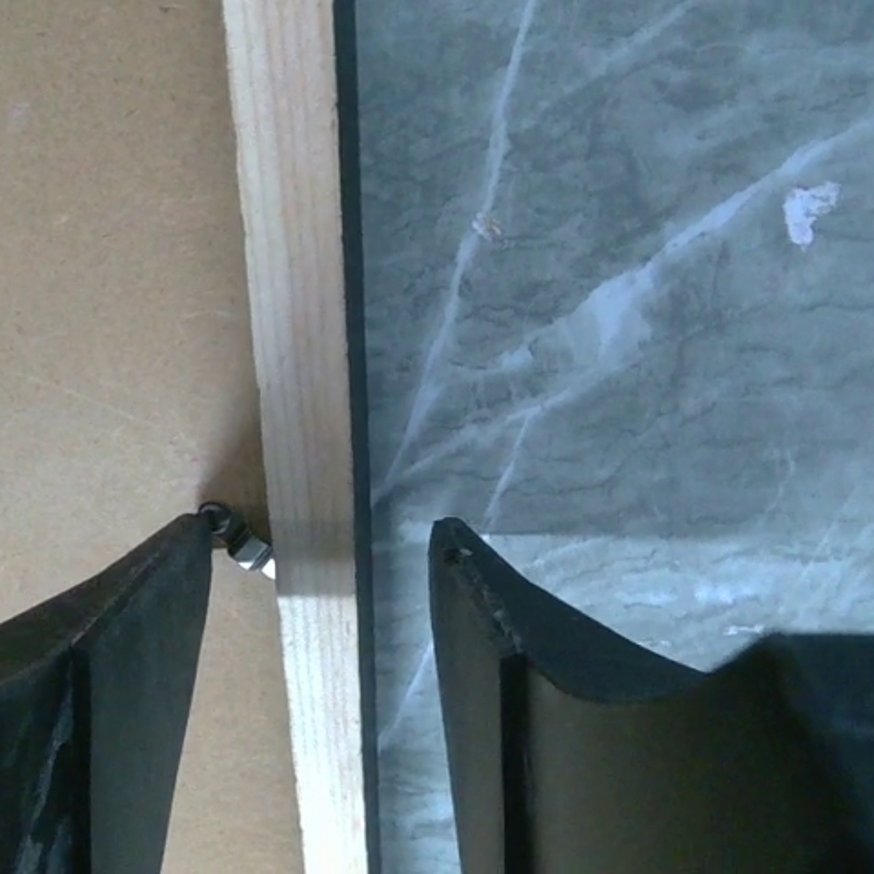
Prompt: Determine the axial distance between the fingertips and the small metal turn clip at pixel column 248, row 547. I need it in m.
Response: 0.005m

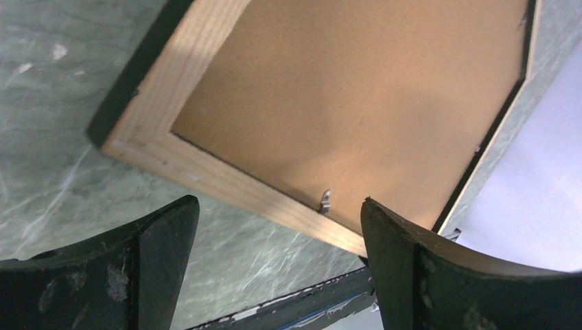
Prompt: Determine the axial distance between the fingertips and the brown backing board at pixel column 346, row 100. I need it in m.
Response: 0.105m

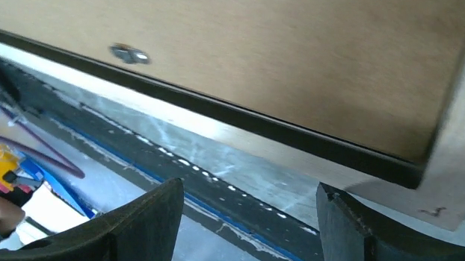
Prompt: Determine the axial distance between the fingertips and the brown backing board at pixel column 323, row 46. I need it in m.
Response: 0.010m

